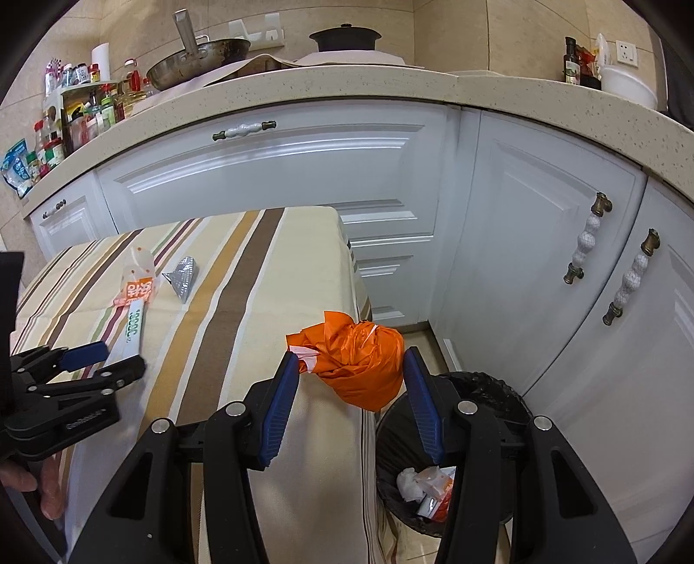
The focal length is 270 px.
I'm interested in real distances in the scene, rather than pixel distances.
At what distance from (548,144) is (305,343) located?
0.378 m

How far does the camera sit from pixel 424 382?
0.090m

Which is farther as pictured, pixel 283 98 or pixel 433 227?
pixel 433 227

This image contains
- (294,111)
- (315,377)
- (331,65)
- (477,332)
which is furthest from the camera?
(477,332)

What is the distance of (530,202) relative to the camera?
12.26 inches

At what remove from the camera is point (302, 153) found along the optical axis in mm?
446

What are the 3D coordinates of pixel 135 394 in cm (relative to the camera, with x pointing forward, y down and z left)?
(14.1, 7.8, 16.1)

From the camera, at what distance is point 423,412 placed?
83 mm

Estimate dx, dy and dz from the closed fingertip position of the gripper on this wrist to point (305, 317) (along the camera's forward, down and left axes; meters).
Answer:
(0.072, -0.016, 0.036)

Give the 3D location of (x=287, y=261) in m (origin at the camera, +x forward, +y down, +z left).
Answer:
(0.260, -0.030, 0.063)

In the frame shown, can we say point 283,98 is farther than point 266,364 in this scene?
Yes

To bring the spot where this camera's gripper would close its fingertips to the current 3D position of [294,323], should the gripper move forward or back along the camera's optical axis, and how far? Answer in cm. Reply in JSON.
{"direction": "forward", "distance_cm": 6.8}

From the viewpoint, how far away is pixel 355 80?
34.9 centimetres

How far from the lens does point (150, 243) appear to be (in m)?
0.322

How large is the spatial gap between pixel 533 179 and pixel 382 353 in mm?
361

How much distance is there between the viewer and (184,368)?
162 millimetres

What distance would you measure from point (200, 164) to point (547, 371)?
70.3cm

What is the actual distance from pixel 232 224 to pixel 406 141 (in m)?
0.360

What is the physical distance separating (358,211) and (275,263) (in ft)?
1.117

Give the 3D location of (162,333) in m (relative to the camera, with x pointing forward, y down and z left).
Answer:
(0.187, 0.037, 0.163)

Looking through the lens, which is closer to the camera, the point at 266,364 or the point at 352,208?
the point at 266,364

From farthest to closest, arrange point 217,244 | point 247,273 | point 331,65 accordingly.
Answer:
point 331,65, point 217,244, point 247,273

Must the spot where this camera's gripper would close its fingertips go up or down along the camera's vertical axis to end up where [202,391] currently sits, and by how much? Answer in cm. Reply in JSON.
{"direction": "down", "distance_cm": 3.0}

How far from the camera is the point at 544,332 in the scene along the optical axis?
1.035ft

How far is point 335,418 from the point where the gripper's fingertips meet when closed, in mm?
41

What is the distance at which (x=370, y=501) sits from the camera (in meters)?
0.126
